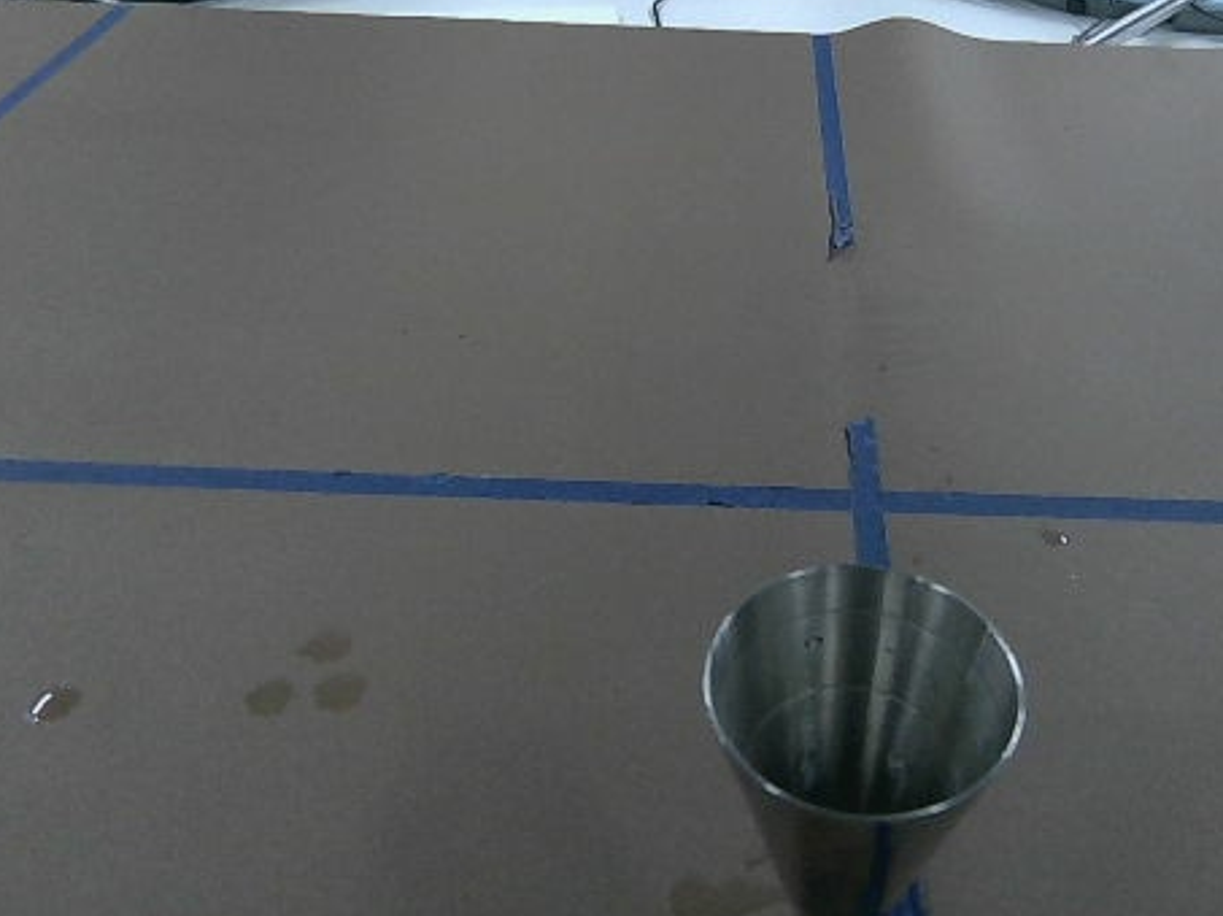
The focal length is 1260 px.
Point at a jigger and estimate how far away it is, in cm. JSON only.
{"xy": [859, 690], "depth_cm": 21.5}
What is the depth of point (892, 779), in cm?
21.9
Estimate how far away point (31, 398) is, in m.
0.42
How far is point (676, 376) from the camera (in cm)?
44.6
